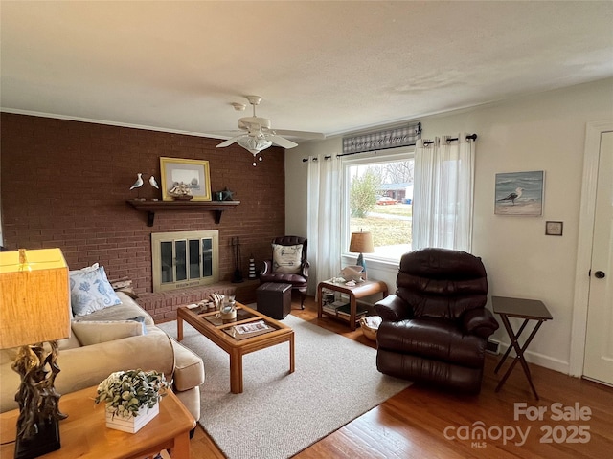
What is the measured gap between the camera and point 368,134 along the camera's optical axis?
172 inches

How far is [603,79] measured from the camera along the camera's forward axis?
2617 millimetres

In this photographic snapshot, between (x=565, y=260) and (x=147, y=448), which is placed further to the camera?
(x=565, y=260)

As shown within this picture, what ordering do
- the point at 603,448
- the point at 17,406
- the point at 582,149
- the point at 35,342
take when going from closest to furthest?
the point at 35,342 → the point at 17,406 → the point at 603,448 → the point at 582,149

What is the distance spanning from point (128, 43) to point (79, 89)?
4.08ft

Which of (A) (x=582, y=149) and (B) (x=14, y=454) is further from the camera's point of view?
(A) (x=582, y=149)

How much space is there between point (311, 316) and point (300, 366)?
143cm

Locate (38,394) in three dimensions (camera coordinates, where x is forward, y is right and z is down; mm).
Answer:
(1217, -980, 605)

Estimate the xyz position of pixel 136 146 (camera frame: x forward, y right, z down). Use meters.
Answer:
(4.31, -2.20, -1.07)

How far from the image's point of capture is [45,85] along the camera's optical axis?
9.04 ft

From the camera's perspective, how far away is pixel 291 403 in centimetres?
249

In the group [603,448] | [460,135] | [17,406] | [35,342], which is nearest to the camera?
[35,342]

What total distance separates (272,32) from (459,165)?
2.45m

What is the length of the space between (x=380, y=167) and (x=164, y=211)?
302 centimetres

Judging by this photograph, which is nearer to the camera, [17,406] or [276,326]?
[17,406]

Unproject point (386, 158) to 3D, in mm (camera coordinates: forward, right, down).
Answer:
(4266, 1026, -916)

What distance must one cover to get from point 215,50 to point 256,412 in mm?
2467

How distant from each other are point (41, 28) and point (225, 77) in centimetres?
111

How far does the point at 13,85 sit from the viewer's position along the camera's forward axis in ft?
9.00

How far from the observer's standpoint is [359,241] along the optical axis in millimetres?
4199

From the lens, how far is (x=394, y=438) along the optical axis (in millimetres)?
2111

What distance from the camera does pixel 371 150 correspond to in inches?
172

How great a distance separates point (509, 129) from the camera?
10.3ft
